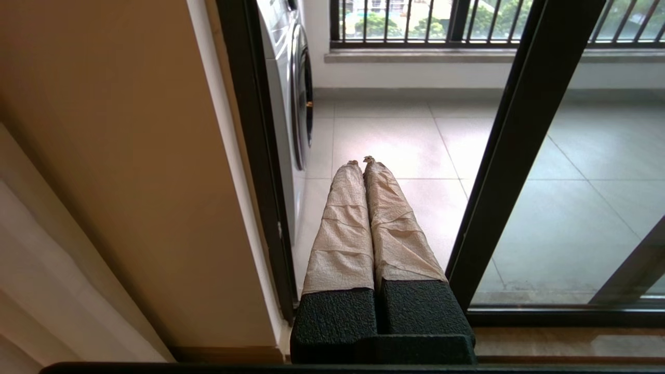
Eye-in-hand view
Work out which of pixel (87, 62) and pixel (159, 170) is closer to the camera.
Pixel (87, 62), it seems.

Work out which of pixel (478, 55) and the door stile at pixel (520, 145) is closer to the camera.
The door stile at pixel (520, 145), it seems.

Work out which of pixel (406, 131) and pixel (626, 355) is closer to the camera.
Pixel (626, 355), it seems.

Work out which of pixel (298, 153) and pixel (479, 119) is closer to the camera.
Pixel (298, 153), it seems.

